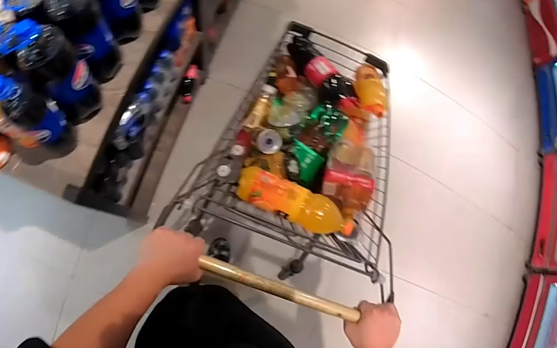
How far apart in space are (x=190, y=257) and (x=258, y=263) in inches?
40.39

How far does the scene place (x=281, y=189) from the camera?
75.3cm

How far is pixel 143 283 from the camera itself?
1.576 feet

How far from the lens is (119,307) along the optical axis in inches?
17.30

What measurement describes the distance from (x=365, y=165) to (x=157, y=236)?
1.825 ft

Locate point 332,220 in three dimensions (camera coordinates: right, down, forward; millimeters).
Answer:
(128, 104, 762)

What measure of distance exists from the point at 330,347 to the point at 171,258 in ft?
4.021

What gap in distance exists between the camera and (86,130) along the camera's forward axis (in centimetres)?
67.5

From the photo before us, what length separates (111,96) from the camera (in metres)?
0.683

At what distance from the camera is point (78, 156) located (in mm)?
650

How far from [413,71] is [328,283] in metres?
1.596

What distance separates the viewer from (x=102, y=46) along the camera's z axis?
23.07 inches

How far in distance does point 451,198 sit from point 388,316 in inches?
101.08

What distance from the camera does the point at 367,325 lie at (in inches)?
22.24

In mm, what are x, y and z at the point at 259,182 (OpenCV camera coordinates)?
(-43, 20, 755)

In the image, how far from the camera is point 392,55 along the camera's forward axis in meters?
2.150

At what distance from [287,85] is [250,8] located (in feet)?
3.662

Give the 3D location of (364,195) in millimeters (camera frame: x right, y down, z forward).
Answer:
(220, 49, 827)
